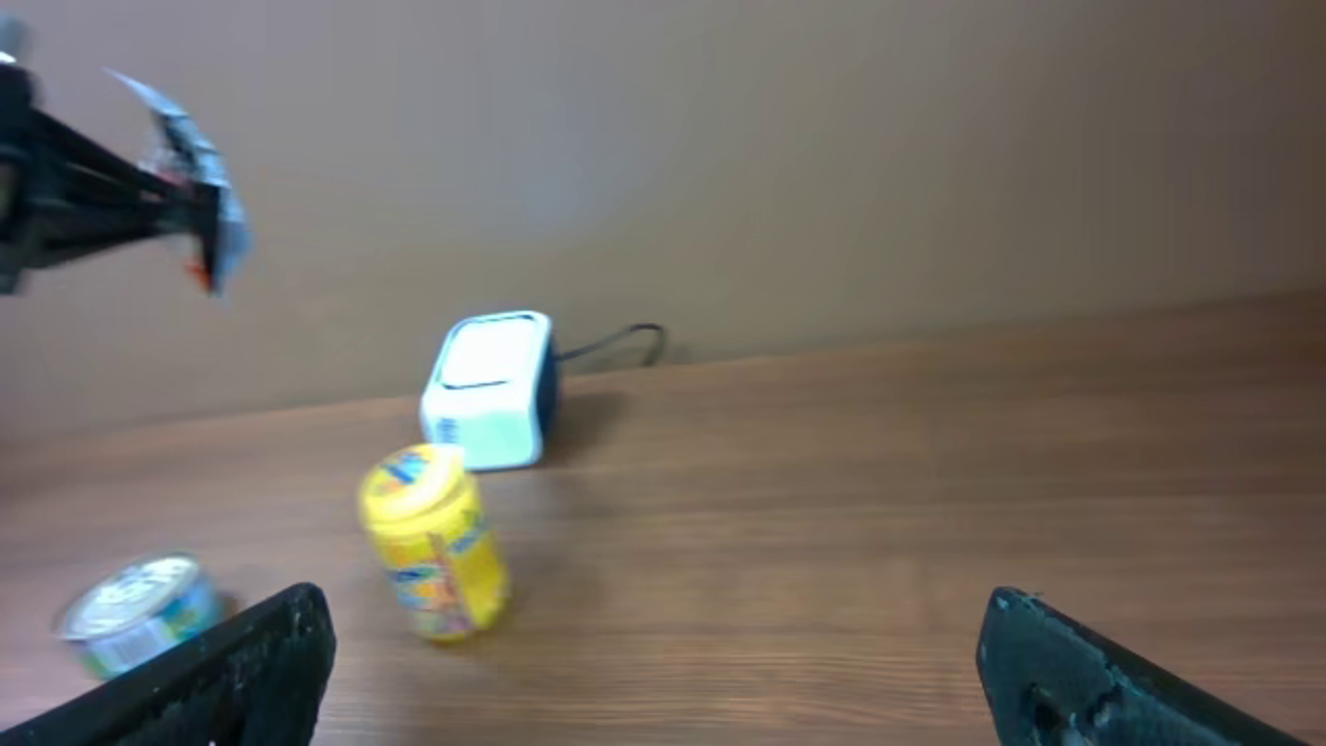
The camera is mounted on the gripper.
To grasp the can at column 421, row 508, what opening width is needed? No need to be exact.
About 5 cm.
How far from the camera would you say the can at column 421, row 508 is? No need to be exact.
It's roughly 33 cm from the lens.
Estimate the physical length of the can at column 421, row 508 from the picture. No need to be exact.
10 cm end to end.
